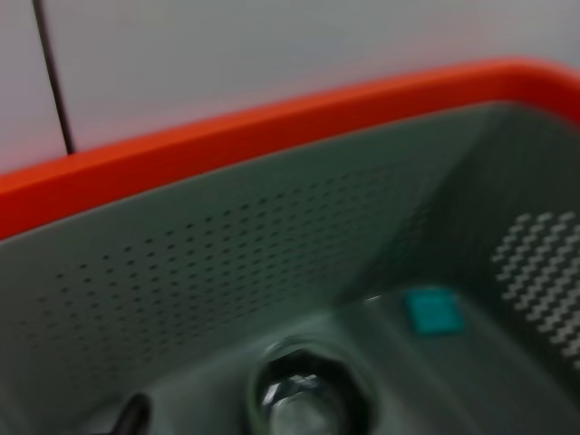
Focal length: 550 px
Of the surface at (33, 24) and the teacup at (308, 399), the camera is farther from the teacup at (308, 399).
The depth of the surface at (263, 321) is 36.1 cm.
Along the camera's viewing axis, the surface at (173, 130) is 22.4 cm out.
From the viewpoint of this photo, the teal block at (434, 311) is 39.8 cm away.
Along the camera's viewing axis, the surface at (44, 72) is 18.4 cm out.
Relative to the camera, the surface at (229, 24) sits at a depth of 20.7 cm.
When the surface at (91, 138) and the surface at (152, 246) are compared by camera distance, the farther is the surface at (152, 246).
